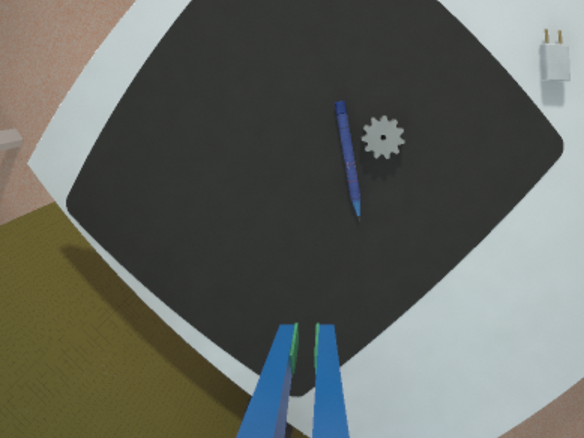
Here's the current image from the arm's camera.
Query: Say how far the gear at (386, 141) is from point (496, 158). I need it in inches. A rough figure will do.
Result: About 5in
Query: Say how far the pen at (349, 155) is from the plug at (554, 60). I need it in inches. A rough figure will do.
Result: About 10in
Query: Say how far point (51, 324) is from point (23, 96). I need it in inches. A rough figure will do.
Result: About 46in
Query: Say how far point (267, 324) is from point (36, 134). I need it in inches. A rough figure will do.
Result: About 52in
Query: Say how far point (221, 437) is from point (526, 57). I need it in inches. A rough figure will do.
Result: About 30in
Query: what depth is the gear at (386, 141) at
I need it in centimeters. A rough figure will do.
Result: About 37cm
